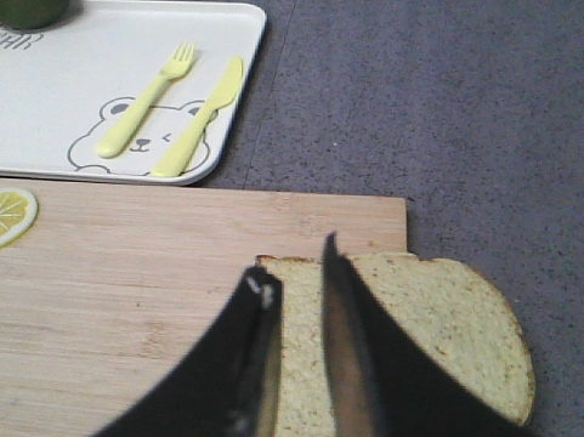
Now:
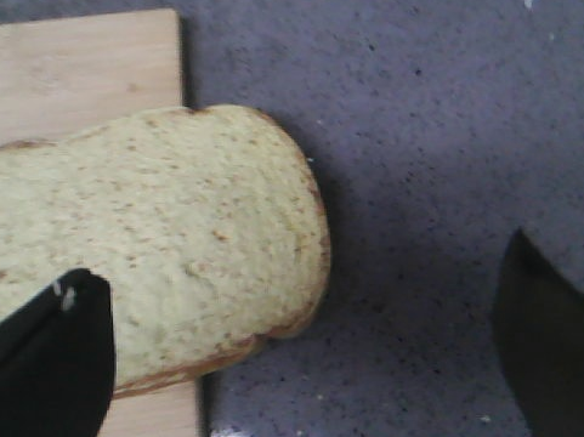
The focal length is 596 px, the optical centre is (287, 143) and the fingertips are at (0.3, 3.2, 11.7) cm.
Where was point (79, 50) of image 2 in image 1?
[335, 213]
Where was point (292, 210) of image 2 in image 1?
[501, 344]
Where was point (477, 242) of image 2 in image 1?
out of view
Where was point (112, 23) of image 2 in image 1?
[358, 201]
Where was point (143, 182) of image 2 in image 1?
[383, 300]
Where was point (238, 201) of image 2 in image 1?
[456, 328]
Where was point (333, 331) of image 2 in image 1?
out of view
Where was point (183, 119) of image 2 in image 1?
[414, 263]
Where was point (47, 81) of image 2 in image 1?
[311, 230]
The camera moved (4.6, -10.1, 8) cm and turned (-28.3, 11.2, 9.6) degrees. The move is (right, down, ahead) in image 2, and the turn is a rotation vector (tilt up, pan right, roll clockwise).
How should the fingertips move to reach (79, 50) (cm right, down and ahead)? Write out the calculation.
Match in image 1: (335, 213)
Lens distortion: small
Without the rotation = (335, 213) rotated by (28.3, -11.2, -9.6) degrees = (201, -92)
Disparity in y = -92 - 50 = -142 px
Pixels from centre = -92 - 143 = -235 px
Depth = (focal length · move down - pixels from centre · move ahead) / disparity = (596 · (-10.1) - (-235) · 8) / (-142) = (-6019.6 - (-1880)) / (-142) = -4139.6 / (-142) = 29.2 cm
Right of the camera = (x - centre x) · depth / focal length = (79 - 287) · 29.2 / 596 = -10.2 cm
Down from the camera = (y - centre y) · depth / focal length = (50 - 143) · 29.2 / 596 = -4.6 cm
Offset = (right, down, depth) - fingertips = (-10.2, -4.6, 29.2) - (0.3, 3.2, 11.7) = (-10.5, -7.8, 17.5) cm
If I closed now, would that point be between the fingertips? no
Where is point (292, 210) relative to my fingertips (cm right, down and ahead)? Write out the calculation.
Match in image 1: (501, 344)
Lens distortion: small
Without the rotation = (501, 344) rotated by (28.3, -11.2, -9.6) degrees = (375, 13)
Disparity in y = 13 - 210 = -197 px
Pixels from centre = 13 - 143 = -130 px
Depth = (focal length · move down - pixels from centre · move ahead) / disparity = (596 · (-10.1) - (-130) · 8) / (-197) = (-6019.6 - (-1040)) / (-197) = -4979.6 / (-197) = 25.3 cm
Right of the camera = (x - centre x) · depth / focal length = (292 - 287) · 25.3 / 596 = 0.2 cm
Down from the camera = (y - centre y) · depth / focal length = (210 - 143) · 25.3 / 596 = 2.8 cm
Offset = (right, down, depth) - fingertips = (0.2, 2.8, 25.3) - (0.3, 3.2, 11.7) = (-0.1, -0.4, 13.6) cm
If I closed now, would that point be between the fingertips? no
